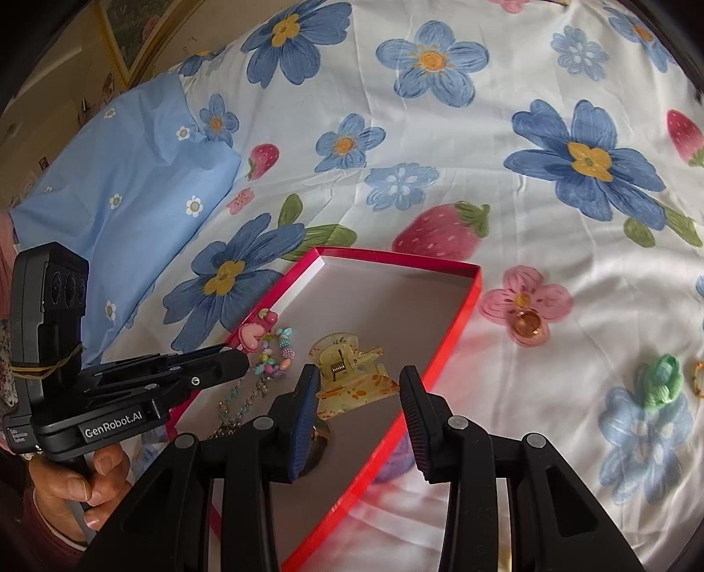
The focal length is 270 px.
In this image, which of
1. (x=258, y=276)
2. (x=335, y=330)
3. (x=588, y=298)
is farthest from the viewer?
(x=258, y=276)

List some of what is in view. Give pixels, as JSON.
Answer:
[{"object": "green scrunchie", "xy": [660, 383]}, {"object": "bedspread", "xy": [528, 66]}]

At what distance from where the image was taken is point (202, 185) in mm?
537

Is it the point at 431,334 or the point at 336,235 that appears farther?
the point at 336,235

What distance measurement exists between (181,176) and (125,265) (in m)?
0.255

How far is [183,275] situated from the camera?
456 mm

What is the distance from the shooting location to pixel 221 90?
46.3 centimetres

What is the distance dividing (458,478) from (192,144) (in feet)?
2.930

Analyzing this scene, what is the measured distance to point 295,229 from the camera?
404 mm

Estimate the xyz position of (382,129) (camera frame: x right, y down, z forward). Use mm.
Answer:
(46, -307, 411)

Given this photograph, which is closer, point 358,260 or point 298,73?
point 358,260

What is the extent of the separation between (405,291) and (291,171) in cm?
40.6

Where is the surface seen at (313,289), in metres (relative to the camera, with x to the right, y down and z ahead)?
(-0.051, -0.015, 0.319)

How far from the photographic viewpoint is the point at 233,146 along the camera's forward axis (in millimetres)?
587

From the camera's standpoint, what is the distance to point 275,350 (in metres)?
0.271

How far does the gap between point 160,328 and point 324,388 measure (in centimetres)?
41.2

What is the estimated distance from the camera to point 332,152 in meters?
0.459

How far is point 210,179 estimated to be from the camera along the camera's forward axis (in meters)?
0.548
